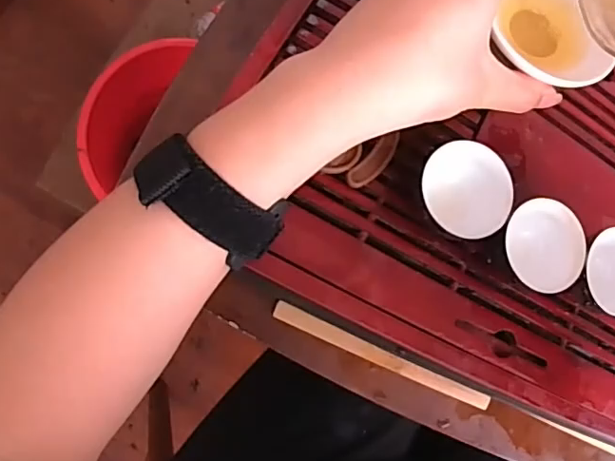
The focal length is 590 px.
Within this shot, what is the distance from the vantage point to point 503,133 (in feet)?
1.165

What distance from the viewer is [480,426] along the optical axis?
37.8 cm

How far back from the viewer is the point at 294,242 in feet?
1.052

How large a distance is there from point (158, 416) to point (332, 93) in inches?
29.28

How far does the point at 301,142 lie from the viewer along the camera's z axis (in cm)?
21.9

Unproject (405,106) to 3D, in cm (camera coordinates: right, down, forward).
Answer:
(3.8, -5.0, 22.8)

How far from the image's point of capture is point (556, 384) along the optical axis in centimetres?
33.6

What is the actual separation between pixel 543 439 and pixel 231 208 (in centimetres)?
30.3

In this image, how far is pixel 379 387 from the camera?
14.56 inches

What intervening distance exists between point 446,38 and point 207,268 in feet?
0.438

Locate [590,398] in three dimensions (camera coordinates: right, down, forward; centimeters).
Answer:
(18.2, 11.2, 33.8)

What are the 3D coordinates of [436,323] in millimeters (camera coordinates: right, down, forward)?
(74, 54, 328)

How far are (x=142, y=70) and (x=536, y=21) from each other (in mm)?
480

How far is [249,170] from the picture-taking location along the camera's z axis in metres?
0.218

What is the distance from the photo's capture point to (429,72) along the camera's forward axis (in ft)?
0.748

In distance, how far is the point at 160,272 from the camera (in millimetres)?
213
